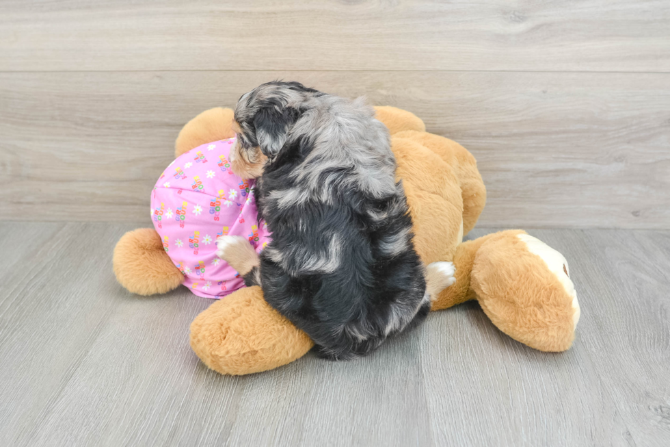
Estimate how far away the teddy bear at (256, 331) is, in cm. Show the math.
Edge pixels: (118, 282), (555, 250)
Actual size ≈ 37.5 cm
Size in the image = √((555 − 118)² + (282 − 250)²) = 438 px
Focal length ≈ 800 px
Distance = focal length × actual size ÷ size in the image = 800 × 37.5 ÷ 438 = 68.5 cm
